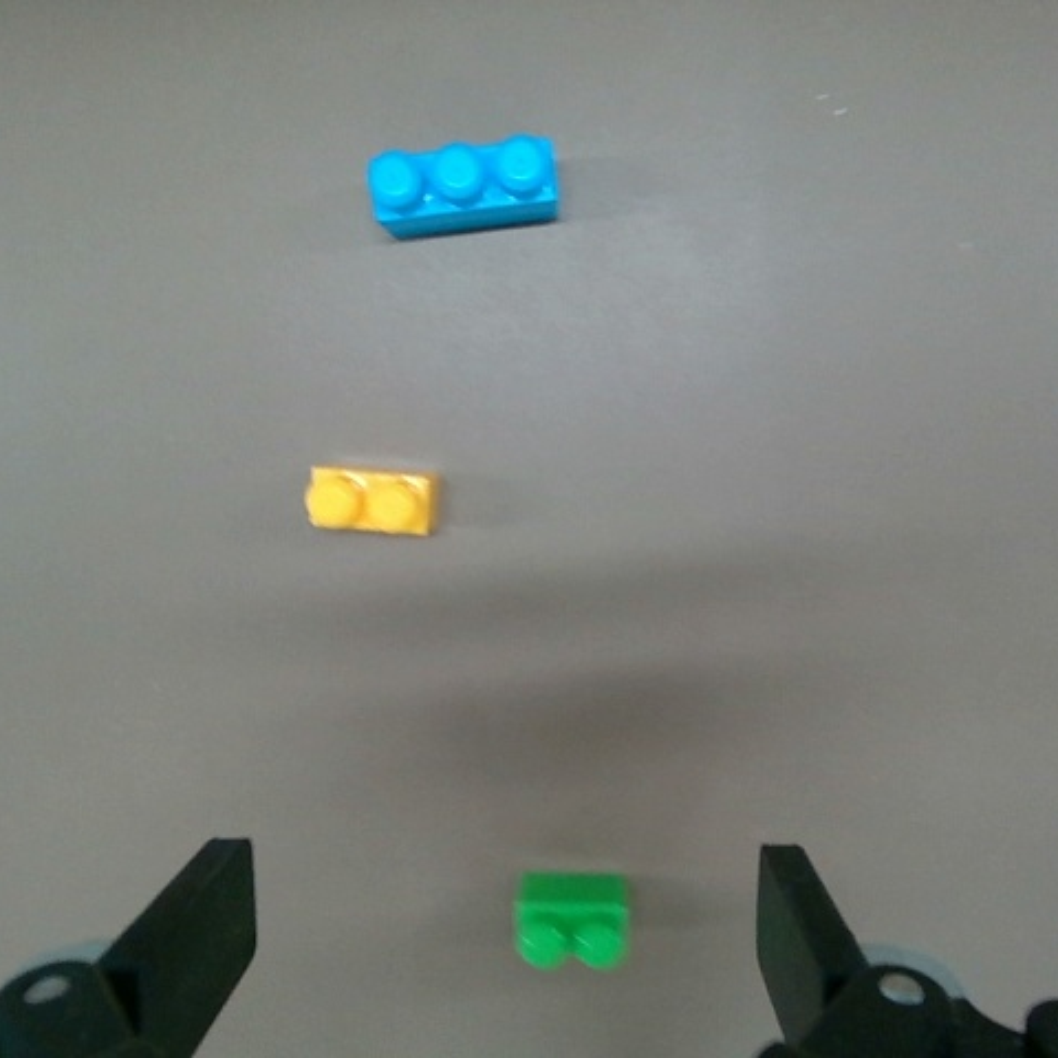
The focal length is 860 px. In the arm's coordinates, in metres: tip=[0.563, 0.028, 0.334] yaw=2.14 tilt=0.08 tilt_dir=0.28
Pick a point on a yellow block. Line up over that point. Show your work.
Yellow block: at (349, 497)
Where the gripper would land: (561, 547)
Gap right in the image ≈ -0.109 m
Gap up in the image ≈ 0.038 m
Image right, in the arm's axes = (cos(yaw), sin(yaw)) = (cos(2.14), sin(2.14)) = (-0.539, 0.842)
Image up, in the arm's axes = (-sin(yaw), cos(yaw)) = (-0.842, -0.539)
Move = gap right × image right + gap up × image up = -0.109 × (-0.539, 0.842) + 0.038 × (-0.842, -0.539) = (0.027, -0.112) m
Target = tip + move = (0.563, 0.028) + (0.027, -0.112) = (0.590, -0.084) m
Distance to move = √(0.027² + (-0.112)²) = 0.115 m
Lined up to begin with (within 0.02 m)? 0.115 ≥ 0.02, so no
